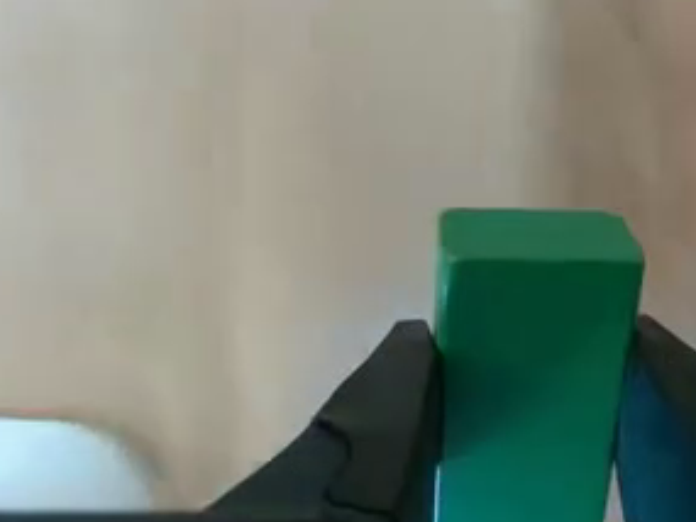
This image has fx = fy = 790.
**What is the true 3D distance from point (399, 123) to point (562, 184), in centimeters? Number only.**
3.8

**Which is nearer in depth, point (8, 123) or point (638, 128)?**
point (638, 128)

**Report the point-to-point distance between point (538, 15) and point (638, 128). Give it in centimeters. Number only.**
3.2

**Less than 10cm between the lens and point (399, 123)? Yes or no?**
no

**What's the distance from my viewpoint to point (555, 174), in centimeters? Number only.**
16.8

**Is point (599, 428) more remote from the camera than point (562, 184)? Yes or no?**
no

